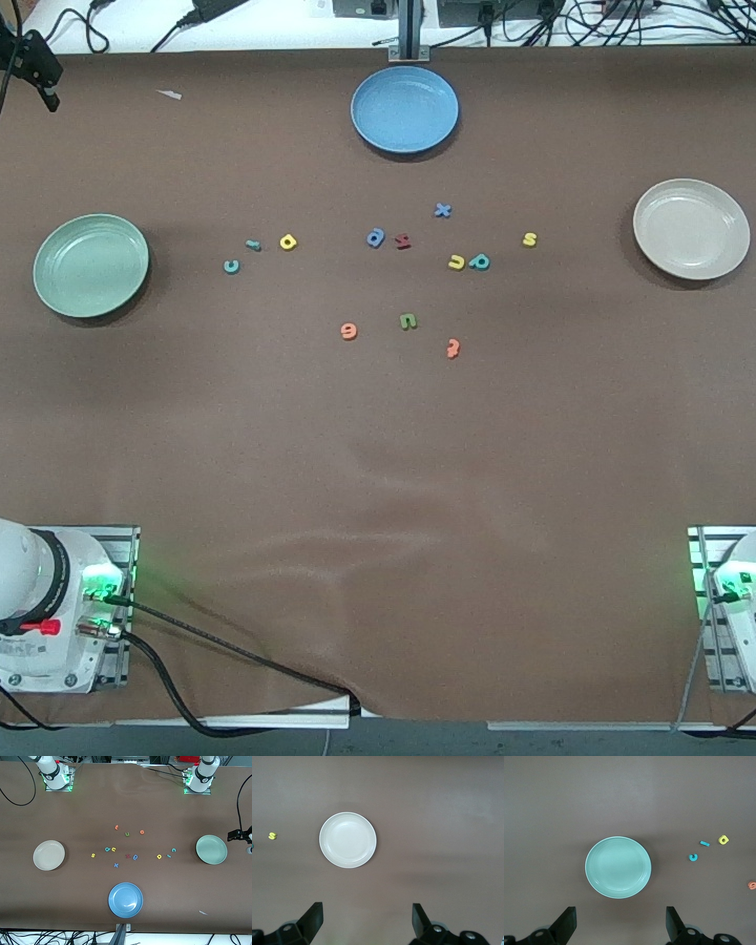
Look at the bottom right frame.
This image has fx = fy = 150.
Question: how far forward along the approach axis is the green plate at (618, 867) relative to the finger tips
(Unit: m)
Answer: 0.316 meters

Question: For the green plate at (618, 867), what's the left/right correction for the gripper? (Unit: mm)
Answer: left by 31 millimeters

